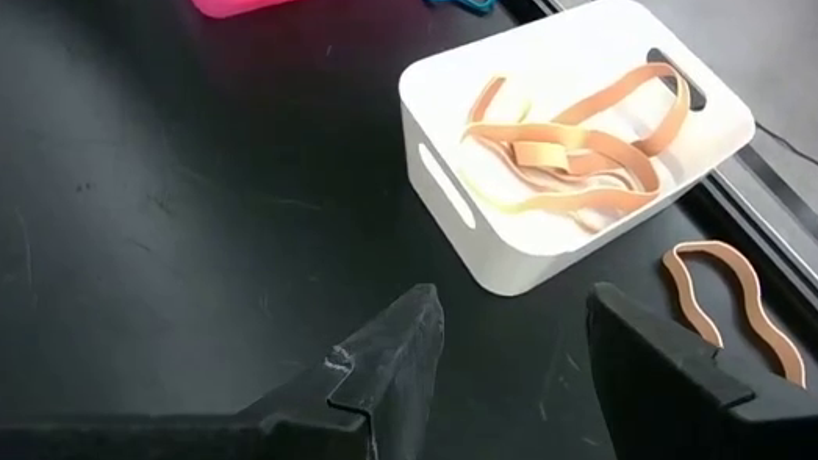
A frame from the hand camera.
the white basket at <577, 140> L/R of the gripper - Right
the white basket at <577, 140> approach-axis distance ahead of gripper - 0.257 metres
